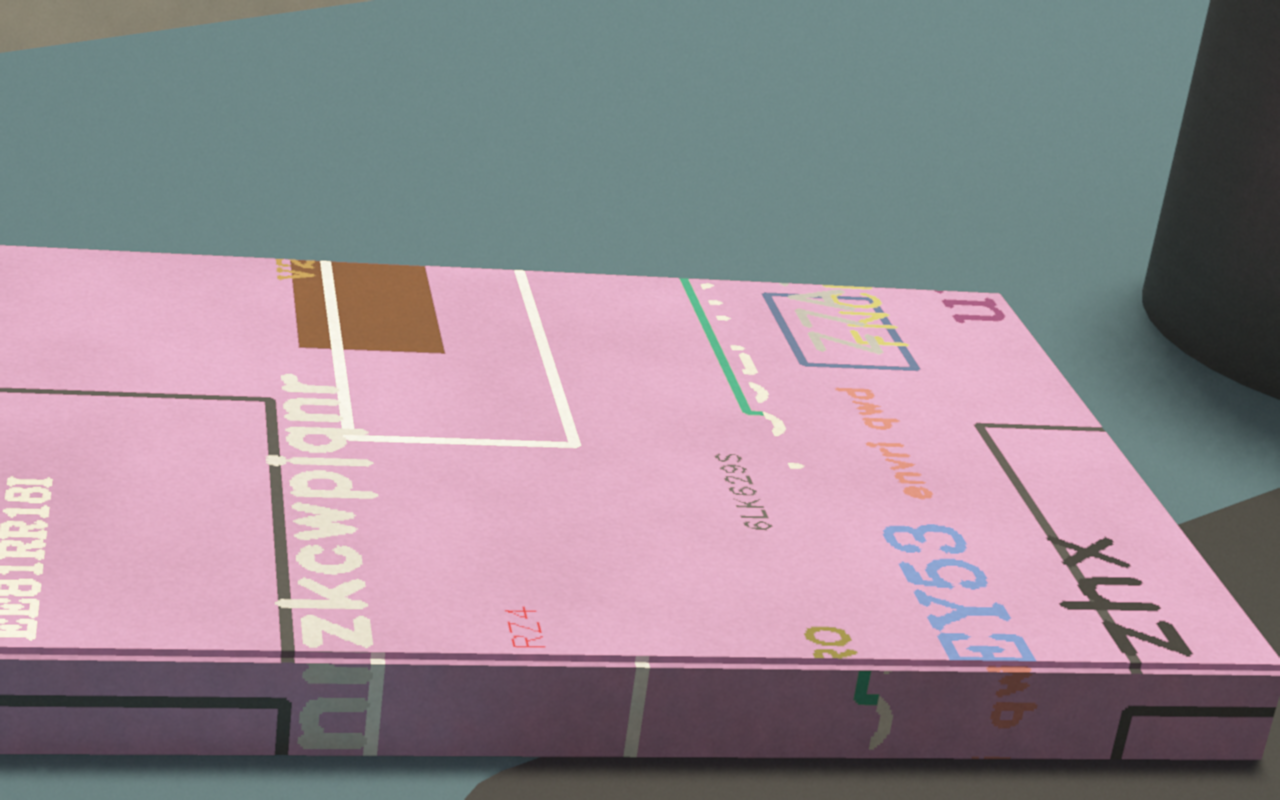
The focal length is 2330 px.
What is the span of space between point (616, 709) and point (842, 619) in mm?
32

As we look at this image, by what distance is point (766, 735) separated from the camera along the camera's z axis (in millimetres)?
285

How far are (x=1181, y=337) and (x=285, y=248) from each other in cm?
16.1

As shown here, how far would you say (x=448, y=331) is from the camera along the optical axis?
0.35 m

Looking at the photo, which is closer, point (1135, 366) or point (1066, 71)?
point (1135, 366)

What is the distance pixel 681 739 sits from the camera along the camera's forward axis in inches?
11.13

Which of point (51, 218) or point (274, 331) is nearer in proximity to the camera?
point (274, 331)

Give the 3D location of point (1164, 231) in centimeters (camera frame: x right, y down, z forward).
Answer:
(9.7, -3.1, 43.0)

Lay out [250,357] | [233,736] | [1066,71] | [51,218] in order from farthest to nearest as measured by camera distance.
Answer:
1. [1066,71]
2. [51,218]
3. [250,357]
4. [233,736]

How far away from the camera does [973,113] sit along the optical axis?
1.760 feet

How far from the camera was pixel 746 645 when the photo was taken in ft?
0.93

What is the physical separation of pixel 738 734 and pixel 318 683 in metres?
0.05

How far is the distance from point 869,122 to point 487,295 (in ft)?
0.57

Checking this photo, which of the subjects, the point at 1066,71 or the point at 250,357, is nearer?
the point at 250,357

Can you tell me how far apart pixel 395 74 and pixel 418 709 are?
26.0 cm

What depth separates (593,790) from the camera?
0.903ft

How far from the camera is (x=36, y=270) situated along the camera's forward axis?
357mm

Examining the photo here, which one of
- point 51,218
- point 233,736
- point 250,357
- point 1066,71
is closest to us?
point 233,736

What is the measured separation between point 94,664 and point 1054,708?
117mm

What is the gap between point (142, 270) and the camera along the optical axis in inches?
14.24

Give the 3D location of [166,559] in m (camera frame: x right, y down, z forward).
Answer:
(-0.058, 0.019, 0.284)

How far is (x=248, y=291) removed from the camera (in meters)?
0.36

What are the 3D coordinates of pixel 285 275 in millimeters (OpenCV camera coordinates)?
(-56, -20, 367)
